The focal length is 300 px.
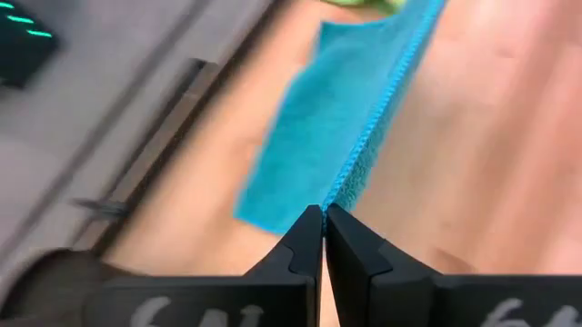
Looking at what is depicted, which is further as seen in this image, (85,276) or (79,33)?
(79,33)

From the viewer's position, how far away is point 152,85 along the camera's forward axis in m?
1.680

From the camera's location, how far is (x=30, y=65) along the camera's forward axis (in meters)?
2.019

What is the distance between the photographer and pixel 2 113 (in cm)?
197.5

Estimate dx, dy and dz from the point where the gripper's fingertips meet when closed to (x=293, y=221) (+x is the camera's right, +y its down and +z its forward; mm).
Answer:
(-11, 39, 202)

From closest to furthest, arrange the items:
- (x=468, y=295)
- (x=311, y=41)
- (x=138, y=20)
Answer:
(x=468, y=295) → (x=311, y=41) → (x=138, y=20)

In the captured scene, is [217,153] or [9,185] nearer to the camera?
[217,153]

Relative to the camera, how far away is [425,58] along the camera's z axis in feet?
1.126

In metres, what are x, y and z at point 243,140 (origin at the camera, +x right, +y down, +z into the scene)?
(-0.063, -0.033, 0.369)

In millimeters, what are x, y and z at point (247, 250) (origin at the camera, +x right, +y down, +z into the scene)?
(-49, 90, 317)

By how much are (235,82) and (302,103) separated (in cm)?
11.1

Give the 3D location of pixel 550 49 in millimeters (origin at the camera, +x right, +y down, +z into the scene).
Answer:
(272, -124, 309)

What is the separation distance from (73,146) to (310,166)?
1885 millimetres

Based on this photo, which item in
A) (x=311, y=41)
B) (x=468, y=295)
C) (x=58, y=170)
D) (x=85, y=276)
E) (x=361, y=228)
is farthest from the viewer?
(x=58, y=170)

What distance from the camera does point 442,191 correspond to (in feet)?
0.940

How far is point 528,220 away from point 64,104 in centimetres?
233.5

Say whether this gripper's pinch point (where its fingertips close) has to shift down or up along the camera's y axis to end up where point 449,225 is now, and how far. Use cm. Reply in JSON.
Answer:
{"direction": "down", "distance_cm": 3.6}

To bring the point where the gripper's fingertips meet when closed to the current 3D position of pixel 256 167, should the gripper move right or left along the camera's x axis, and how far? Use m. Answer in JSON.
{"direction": "left", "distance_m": 0.053}

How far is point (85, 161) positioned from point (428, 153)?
186.3 centimetres

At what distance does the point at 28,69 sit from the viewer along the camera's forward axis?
2019 mm

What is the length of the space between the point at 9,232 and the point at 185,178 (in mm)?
1921

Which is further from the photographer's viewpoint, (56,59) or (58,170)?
(56,59)

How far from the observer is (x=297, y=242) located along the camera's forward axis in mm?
74

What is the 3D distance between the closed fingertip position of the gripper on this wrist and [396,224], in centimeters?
20.3

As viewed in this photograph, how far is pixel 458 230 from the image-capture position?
271 mm

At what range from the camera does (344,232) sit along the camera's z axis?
0.263 ft

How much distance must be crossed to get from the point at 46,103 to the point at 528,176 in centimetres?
247.4
